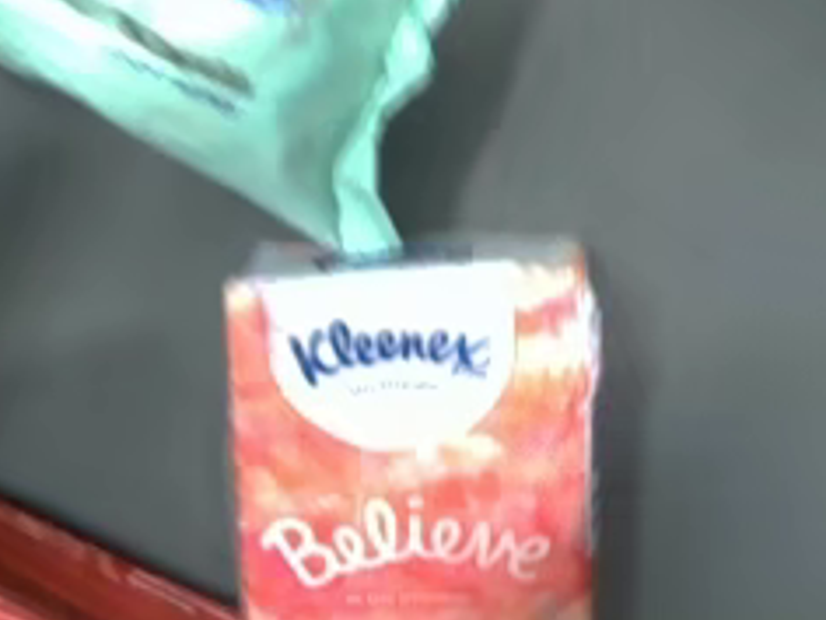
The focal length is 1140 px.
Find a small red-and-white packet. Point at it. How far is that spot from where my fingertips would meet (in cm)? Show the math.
Where the fingertips would meet: pixel (493, 548), depth: about 9.5 cm
Small red-and-white packet: pixel (418, 359), depth: about 16.9 cm
Ahead = object depth - fingertip depth = 16.9 - 9.5 = 7.4 cm
Right of the fingertips: about -1.2 cm
Down from the fingertips: about -0.2 cm
Straight-line distance = sqrt(ahead^2 + right^2 + down^2) = sqrt(7.4^2 + (-1.2)^2 + (-0.2)^2) = 7.5 cm
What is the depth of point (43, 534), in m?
0.193
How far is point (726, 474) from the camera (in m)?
0.196
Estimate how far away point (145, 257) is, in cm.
19.2
